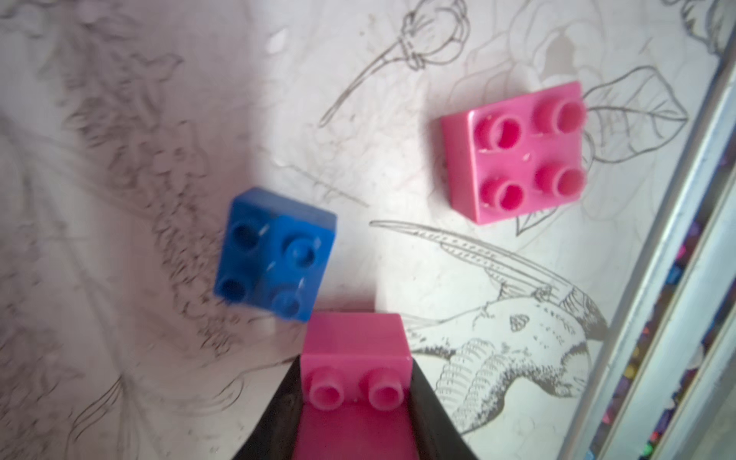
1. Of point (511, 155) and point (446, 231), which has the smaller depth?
point (511, 155)
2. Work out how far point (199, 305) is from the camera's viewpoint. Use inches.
4.1in
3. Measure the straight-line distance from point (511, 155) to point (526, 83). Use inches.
1.3in
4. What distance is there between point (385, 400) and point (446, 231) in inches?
2.3in
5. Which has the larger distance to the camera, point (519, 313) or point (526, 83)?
point (519, 313)
